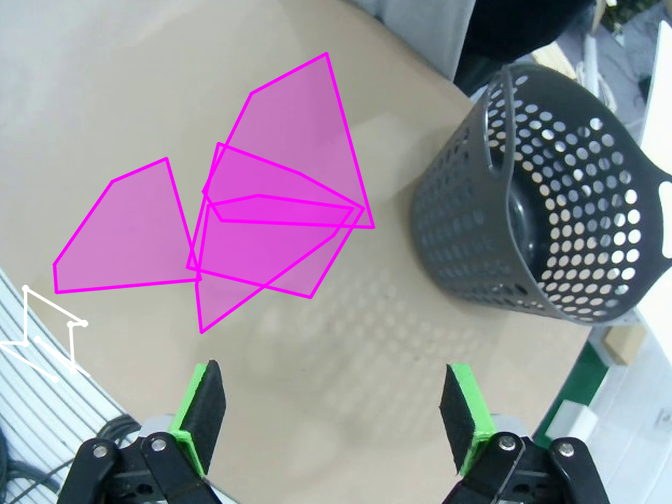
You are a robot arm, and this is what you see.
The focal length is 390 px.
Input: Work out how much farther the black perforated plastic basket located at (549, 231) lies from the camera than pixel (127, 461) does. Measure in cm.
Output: Around 37.5 cm deeper.
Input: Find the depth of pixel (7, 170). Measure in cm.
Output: Its depth is about 35.6 cm.
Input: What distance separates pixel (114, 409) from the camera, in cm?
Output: Roughly 45.8 cm.
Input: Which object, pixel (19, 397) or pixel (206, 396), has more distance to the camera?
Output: Pixel (19, 397) sits farther back.
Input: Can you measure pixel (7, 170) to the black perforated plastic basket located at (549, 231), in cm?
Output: About 70.1 cm, straight-line.
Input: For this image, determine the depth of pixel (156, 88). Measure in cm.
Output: 41.6 cm.
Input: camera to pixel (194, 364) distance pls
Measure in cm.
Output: Around 38.5 cm.
